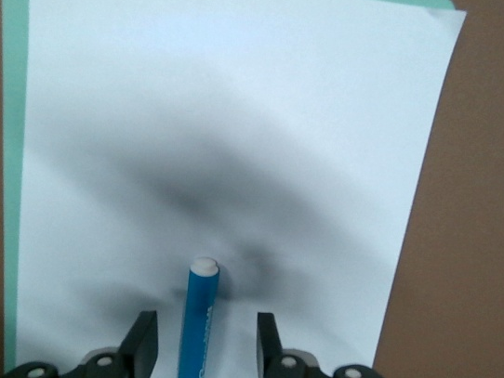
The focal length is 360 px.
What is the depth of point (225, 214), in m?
0.196
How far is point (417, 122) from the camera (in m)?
0.186
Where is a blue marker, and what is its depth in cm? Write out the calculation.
Pixel: (205, 271)
Opposite edges: (181, 339), (207, 342)
Size in pixels = √((207 − 181)² + (342 − 339)²) = 26 px
True size ≈ 1.5 cm
Depth = focal length × true size / size in pixels = 360 × 1.5 / 26 = 20.8 cm
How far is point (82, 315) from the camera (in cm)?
20.8
